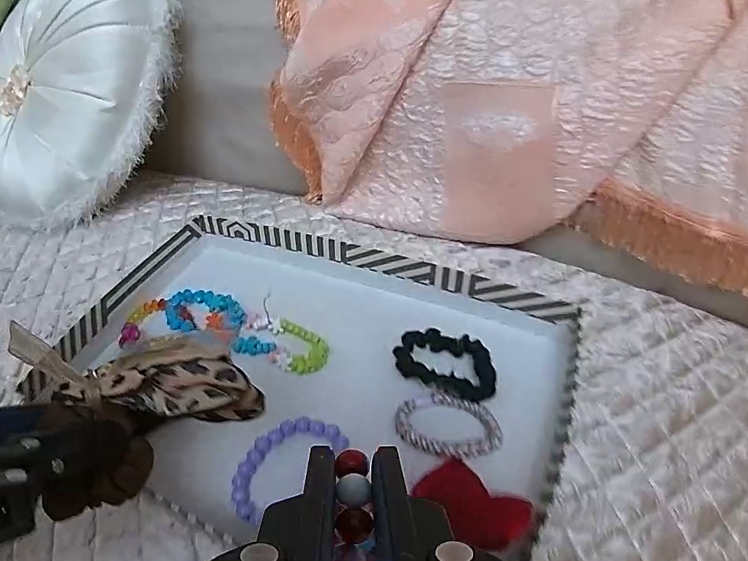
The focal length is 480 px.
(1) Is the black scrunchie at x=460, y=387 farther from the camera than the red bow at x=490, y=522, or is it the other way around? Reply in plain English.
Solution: Farther: the black scrunchie
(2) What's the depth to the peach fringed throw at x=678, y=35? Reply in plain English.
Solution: The peach fringed throw at x=678, y=35 sits about 22.3 centimeters away.
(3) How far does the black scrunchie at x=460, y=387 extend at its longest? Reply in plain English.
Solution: Approximately 6.8 centimeters.
